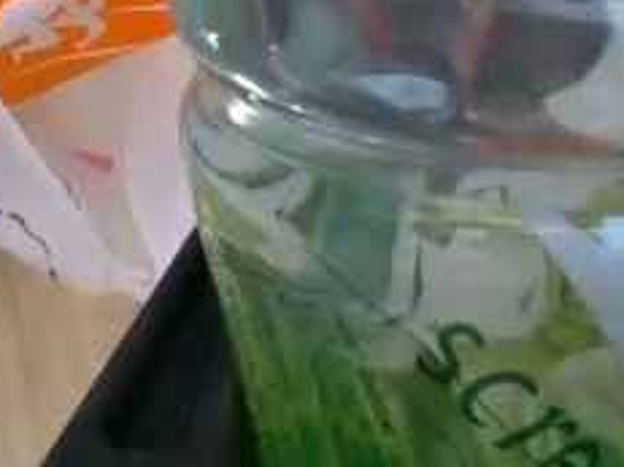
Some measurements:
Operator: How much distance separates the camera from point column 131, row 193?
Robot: 0.301 metres
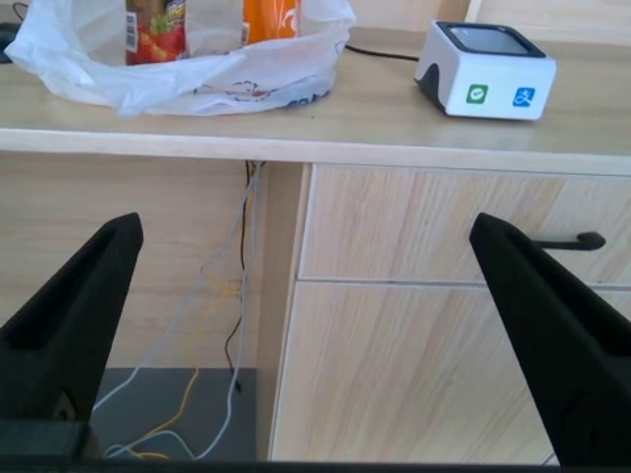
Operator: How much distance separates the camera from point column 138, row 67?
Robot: 0.292 metres
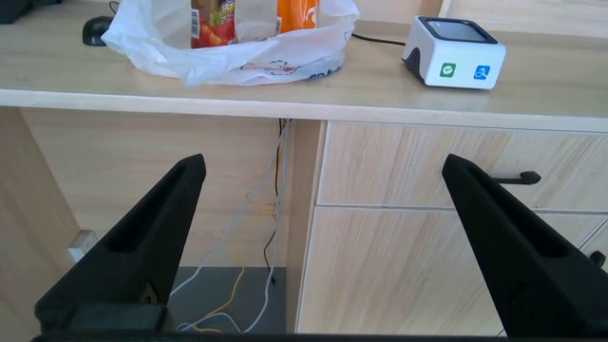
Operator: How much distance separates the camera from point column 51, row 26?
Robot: 0.493 metres
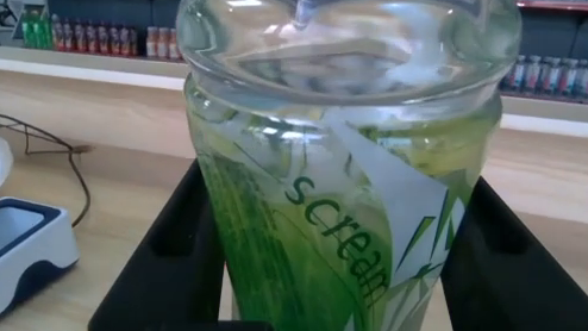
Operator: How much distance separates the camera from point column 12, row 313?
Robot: 0.368 metres
